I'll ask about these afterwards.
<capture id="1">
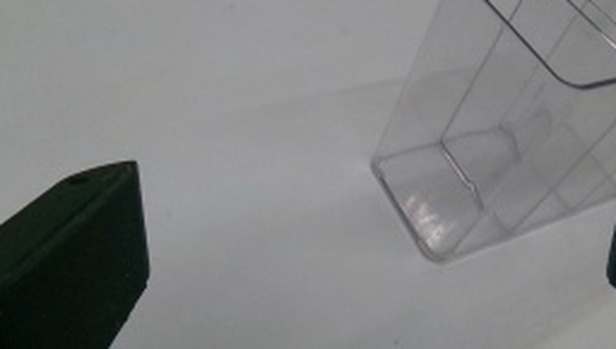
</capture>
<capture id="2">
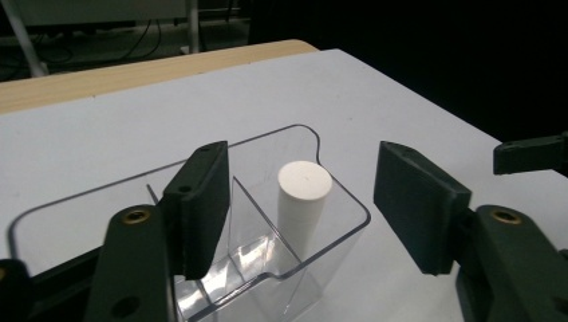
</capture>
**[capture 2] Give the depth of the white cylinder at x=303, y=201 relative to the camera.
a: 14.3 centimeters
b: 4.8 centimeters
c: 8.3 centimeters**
a

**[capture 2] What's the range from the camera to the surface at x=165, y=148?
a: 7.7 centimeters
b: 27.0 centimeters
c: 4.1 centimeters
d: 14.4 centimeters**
b

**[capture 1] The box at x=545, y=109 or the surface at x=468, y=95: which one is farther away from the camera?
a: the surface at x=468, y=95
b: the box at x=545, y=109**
a

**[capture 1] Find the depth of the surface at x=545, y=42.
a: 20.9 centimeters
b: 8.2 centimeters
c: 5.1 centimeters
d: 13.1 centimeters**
a

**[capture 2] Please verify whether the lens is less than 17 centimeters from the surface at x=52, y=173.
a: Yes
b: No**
b

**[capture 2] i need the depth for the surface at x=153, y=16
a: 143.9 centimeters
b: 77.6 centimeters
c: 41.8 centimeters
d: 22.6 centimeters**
a

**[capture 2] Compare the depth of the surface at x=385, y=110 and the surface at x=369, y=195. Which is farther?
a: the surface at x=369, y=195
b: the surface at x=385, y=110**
b

